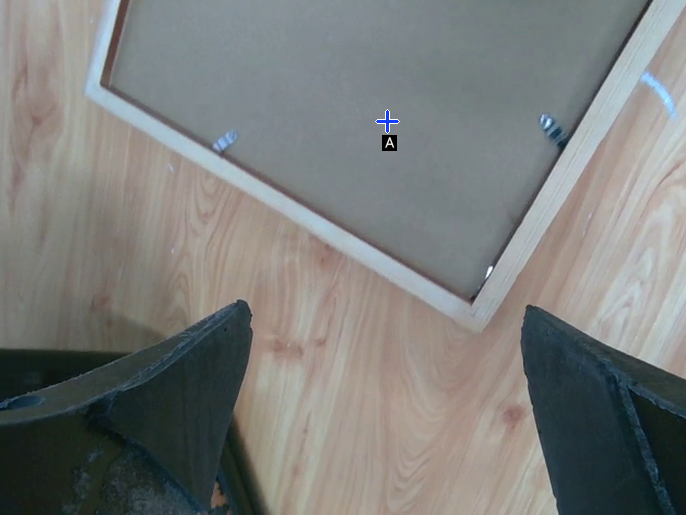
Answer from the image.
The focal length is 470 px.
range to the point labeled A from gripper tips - 17.6cm
